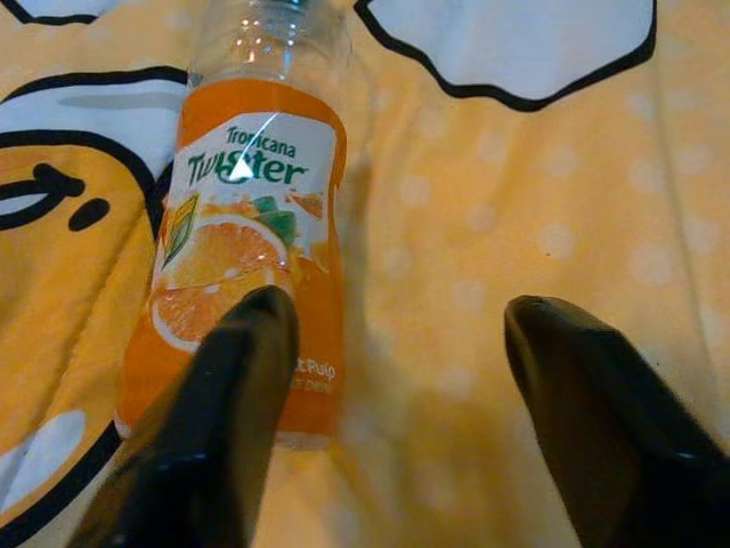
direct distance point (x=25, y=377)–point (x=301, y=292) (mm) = 81
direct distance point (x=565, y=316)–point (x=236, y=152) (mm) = 102
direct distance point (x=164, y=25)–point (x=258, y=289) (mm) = 173
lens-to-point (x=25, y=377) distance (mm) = 129
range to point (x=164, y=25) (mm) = 212
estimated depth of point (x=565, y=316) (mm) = 83
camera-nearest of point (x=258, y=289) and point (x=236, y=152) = point (x=258, y=289)
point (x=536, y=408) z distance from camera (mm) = 93
